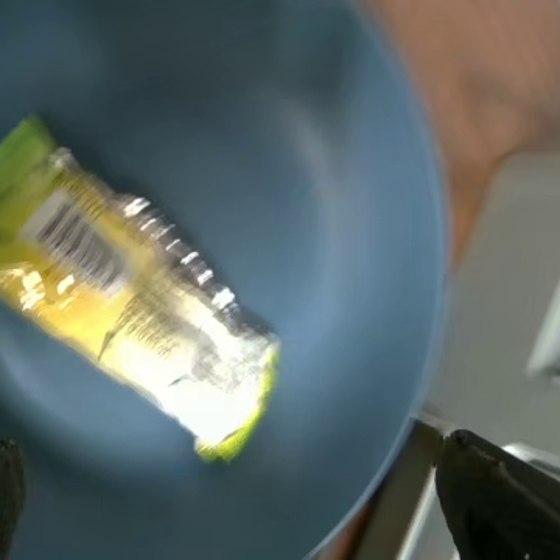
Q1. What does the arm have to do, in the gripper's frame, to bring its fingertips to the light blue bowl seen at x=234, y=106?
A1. Right 0.3 cm / up 4.8 cm / forward 12.5 cm.

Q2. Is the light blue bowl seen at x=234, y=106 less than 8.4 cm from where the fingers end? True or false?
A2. False.

